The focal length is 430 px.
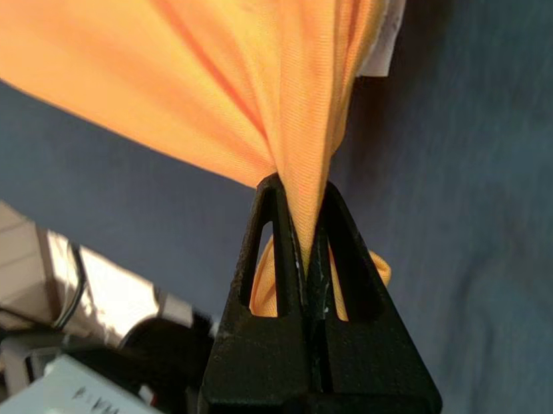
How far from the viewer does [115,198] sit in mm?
270

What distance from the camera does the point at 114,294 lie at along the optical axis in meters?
1.43

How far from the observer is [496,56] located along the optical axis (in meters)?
0.12

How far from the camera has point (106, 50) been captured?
0.18 metres

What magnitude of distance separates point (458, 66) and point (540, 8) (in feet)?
0.08

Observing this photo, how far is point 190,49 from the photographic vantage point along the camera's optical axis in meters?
0.15

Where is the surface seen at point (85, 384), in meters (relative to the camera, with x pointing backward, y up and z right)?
(-0.442, -0.186, -0.200)

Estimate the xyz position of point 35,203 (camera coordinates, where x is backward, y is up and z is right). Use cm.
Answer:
(-35.2, 0.3, -20.3)

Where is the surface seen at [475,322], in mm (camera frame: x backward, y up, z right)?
(-158, -42, 72)

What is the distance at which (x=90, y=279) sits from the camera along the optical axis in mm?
1497

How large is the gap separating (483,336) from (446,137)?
75mm

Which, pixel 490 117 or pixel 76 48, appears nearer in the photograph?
pixel 490 117

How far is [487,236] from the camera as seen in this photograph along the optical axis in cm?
14.2

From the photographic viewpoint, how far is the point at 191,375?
1.552 feet

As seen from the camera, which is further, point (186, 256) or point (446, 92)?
point (186, 256)

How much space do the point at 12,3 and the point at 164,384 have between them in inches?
14.88

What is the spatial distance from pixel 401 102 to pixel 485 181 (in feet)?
0.12

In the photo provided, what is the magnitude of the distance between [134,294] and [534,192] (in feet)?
4.47

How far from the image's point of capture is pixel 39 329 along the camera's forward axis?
1.734 feet

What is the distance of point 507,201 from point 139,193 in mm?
193
